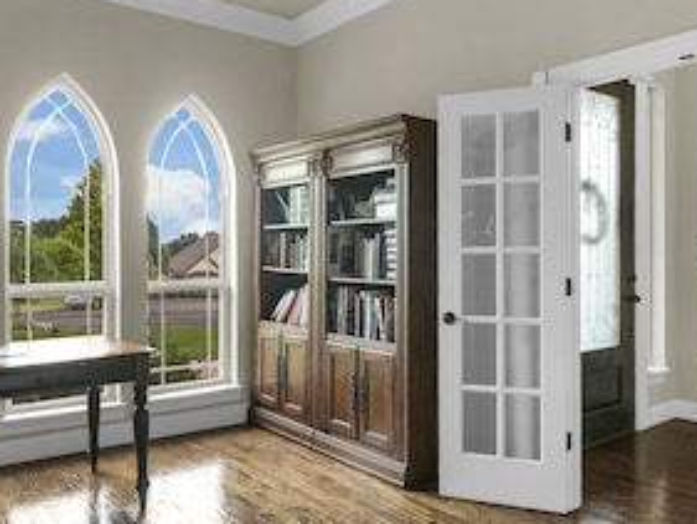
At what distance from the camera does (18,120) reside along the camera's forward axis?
13.0 ft

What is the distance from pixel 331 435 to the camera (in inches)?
163

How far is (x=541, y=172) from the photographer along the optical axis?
3.23m

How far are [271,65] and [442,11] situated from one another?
5.22 feet

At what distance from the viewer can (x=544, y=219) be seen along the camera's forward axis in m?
3.23

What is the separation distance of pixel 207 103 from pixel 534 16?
2.36m

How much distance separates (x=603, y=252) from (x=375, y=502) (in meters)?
2.25

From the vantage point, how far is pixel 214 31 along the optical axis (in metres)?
4.71

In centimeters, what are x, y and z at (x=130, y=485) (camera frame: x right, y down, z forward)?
(-119, 120, 364)

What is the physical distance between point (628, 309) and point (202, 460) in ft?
9.69

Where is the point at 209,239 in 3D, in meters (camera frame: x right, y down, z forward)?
(-1.02, -0.17, 4.84)

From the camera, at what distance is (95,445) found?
3.80 metres

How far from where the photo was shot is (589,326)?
4.36 metres

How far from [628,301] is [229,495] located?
2.87 metres

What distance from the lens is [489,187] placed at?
134 inches

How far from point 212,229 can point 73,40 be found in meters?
1.55

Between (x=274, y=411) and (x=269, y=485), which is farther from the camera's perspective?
(x=274, y=411)

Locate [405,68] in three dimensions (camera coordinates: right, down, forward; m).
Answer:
(0.36, -1.24, 4.21)

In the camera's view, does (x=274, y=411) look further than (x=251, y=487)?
Yes

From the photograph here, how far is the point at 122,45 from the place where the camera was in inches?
169

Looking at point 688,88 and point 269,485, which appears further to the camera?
point 688,88
